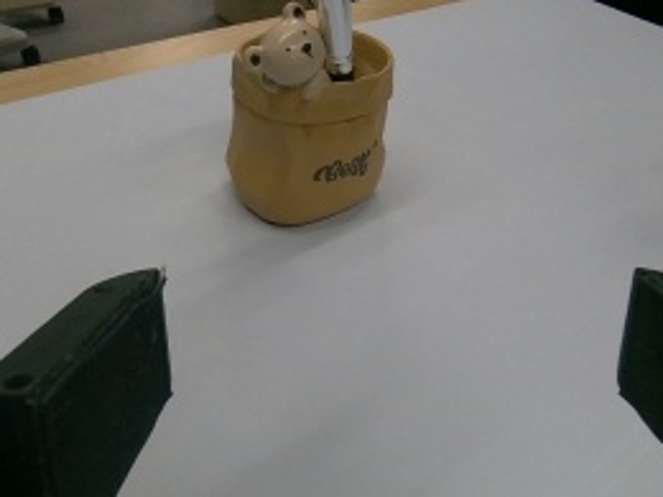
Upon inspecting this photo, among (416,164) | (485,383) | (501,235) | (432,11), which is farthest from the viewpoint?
(432,11)

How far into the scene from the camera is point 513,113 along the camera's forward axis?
15.82 inches

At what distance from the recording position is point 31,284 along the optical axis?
25.3 centimetres

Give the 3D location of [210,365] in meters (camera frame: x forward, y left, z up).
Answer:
(0.225, 0.049, -0.048)

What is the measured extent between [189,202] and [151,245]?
3.8cm

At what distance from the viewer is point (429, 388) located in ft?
0.728

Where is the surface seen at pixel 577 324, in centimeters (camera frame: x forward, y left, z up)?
(25.3, -11.4, -3.5)

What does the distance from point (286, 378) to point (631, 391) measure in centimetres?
14.8

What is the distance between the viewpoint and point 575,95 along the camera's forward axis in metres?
0.429

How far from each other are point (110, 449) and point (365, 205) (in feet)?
0.807

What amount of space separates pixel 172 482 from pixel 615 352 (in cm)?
19.1

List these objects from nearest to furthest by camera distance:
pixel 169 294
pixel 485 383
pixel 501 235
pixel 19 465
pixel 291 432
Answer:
pixel 19 465, pixel 291 432, pixel 485 383, pixel 169 294, pixel 501 235

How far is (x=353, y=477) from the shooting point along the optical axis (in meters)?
0.192

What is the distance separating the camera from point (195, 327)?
0.238m

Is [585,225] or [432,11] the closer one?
[585,225]

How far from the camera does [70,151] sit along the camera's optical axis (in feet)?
1.089

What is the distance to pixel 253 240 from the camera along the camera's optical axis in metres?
0.282

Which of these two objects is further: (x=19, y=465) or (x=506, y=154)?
(x=506, y=154)

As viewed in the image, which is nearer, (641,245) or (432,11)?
(641,245)

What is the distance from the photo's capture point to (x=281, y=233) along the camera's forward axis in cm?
28.8

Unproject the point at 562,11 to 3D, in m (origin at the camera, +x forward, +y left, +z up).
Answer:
(0.574, -0.239, 0.245)

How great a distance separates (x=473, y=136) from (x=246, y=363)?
0.232 metres
